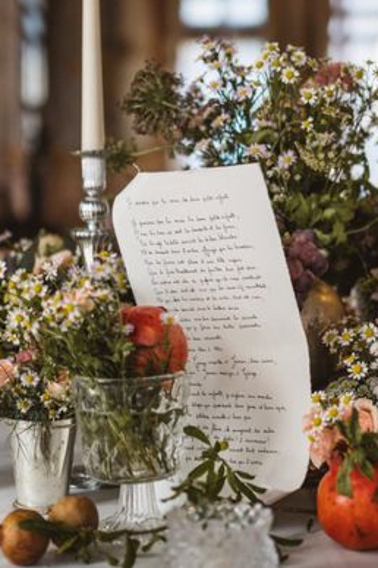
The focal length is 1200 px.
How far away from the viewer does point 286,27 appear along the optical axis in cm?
1369

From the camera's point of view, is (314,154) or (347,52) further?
(347,52)

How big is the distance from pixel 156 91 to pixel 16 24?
10.0 meters

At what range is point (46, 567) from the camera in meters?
1.44

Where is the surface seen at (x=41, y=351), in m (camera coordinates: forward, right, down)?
(1.56, -0.19, 0.09)

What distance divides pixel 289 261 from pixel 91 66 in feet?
1.28

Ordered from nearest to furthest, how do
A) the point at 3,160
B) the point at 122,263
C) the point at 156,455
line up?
1. the point at 156,455
2. the point at 122,263
3. the point at 3,160

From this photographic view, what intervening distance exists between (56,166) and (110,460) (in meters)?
11.9

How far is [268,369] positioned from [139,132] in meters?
0.50

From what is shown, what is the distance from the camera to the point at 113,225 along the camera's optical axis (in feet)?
5.76

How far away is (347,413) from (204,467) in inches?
7.4

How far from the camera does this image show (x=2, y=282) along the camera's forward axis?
170 centimetres

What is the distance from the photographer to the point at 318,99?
5.68ft

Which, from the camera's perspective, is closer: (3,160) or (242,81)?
(242,81)

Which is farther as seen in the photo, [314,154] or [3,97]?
[3,97]

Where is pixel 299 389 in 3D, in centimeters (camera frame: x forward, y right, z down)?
(158, 14, 14)

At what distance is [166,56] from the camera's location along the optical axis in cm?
1381

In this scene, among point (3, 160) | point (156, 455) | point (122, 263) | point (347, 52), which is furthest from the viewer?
point (347, 52)

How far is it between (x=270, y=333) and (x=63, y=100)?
12.4 m

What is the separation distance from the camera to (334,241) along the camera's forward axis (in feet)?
5.83

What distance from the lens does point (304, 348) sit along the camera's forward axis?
1.57 m

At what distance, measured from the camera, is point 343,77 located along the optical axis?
1768mm

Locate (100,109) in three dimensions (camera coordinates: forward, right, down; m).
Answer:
(1.68, -0.12, -0.24)
